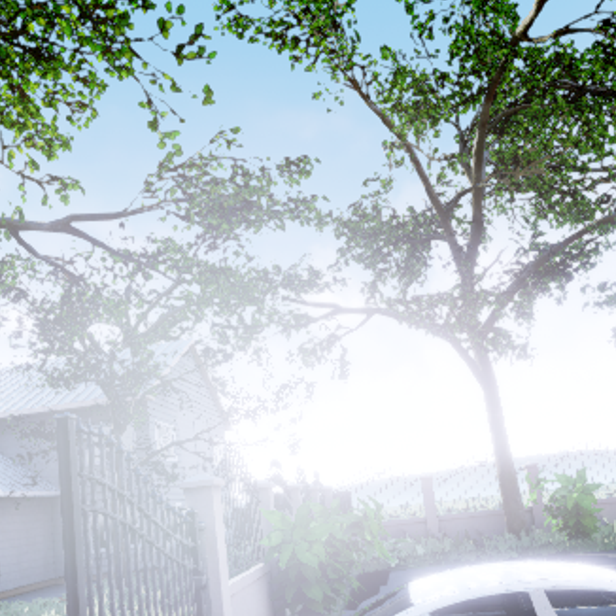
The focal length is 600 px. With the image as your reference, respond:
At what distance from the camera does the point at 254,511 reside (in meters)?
9.27

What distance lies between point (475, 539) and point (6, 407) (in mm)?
16829

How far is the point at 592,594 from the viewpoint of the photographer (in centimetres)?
990

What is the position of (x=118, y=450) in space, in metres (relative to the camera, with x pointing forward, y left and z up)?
(4.92, 1.60, -1.22)

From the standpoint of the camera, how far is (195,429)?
2553cm

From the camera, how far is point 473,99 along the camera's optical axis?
18.9 meters

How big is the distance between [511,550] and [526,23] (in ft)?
43.5

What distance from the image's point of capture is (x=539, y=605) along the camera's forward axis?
385cm

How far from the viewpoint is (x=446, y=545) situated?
17344mm

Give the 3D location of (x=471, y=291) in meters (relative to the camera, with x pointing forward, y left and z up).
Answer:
(18.48, -4.85, 0.29)

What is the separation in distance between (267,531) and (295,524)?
2.87 ft

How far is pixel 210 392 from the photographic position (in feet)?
94.4

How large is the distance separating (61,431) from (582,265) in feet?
69.9

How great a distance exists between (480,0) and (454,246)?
20.8 feet

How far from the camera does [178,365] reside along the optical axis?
81.7 ft

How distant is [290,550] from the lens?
8.76 meters

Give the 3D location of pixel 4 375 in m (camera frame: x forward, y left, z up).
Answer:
(25.98, 13.18, -3.09)
